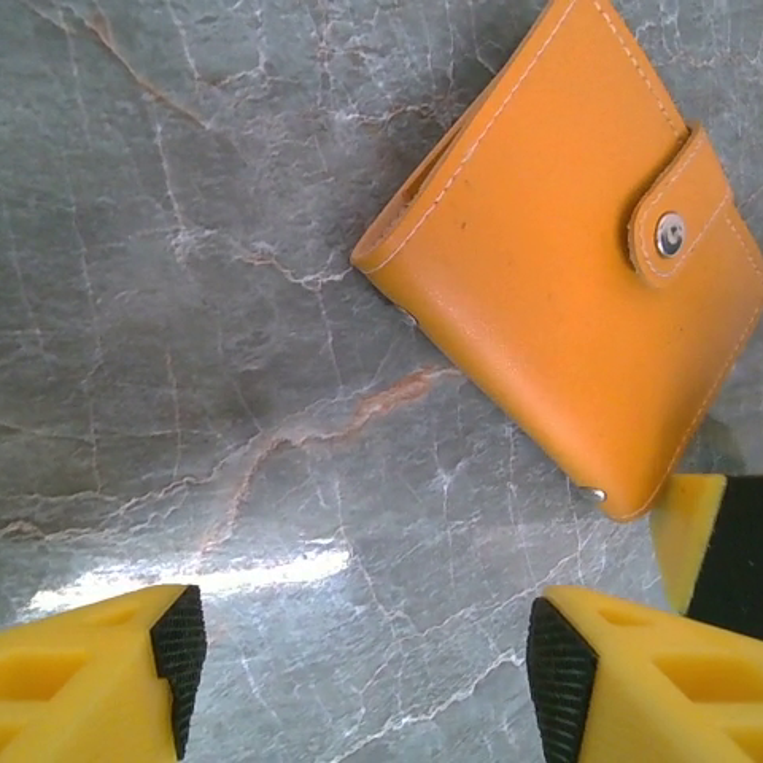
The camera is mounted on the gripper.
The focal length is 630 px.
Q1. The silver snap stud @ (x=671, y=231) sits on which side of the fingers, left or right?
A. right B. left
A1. A

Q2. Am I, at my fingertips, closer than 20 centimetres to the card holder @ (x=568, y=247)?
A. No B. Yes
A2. B

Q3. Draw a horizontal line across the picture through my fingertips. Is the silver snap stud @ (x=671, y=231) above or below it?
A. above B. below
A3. A

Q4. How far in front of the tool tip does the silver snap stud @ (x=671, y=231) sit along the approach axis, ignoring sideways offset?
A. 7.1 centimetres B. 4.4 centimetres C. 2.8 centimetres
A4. A

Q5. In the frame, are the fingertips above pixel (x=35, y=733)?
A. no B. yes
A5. B

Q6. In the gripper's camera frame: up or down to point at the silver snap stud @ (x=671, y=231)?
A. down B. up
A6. B

